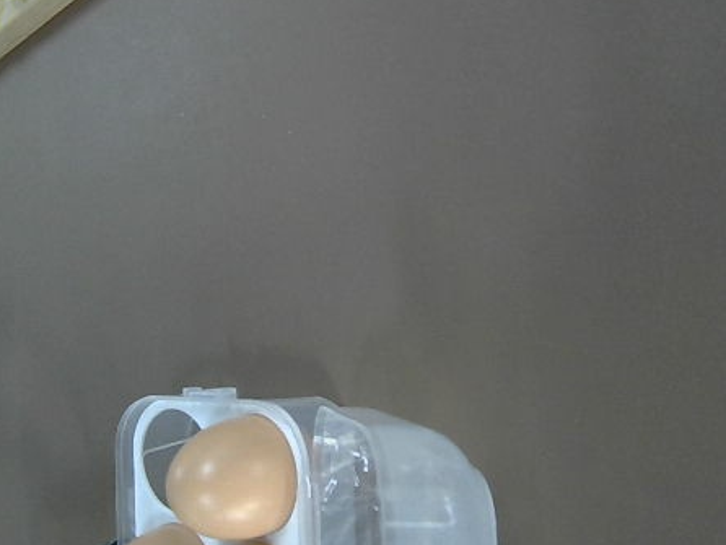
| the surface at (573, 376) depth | 23.9 cm |
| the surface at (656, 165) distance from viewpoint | 22.6 cm |
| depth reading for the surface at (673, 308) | 22.2 cm |
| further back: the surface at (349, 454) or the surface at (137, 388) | the surface at (137, 388) |
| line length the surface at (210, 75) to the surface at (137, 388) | 15.7 cm |
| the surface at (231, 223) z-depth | 33.4 cm |
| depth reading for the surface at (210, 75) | 34.4 cm |
